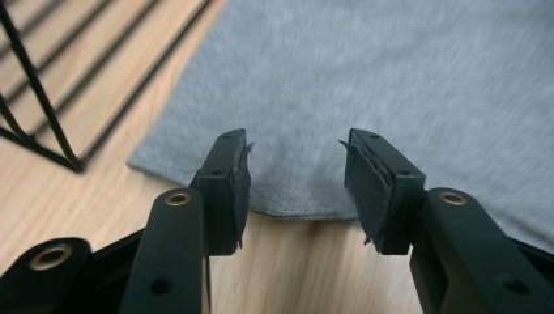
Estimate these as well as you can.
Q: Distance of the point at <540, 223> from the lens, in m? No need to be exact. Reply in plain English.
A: The depth of the point at <540, 223> is 0.11 m.
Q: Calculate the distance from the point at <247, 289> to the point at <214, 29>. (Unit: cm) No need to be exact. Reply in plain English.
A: A straight line from the point at <247, 289> to the point at <214, 29> would be 14 cm long.
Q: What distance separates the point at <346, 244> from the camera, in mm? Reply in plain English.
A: The camera sees the point at <346, 244> at a depth of 109 mm.
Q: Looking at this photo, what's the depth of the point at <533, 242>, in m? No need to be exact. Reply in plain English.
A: The estimated depth of the point at <533, 242> from the camera is 0.11 m.
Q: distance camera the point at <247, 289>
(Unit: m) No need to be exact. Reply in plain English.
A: Seen from the camera, the point at <247, 289> lies at a depth of 0.10 m.
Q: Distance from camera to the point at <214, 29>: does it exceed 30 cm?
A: No
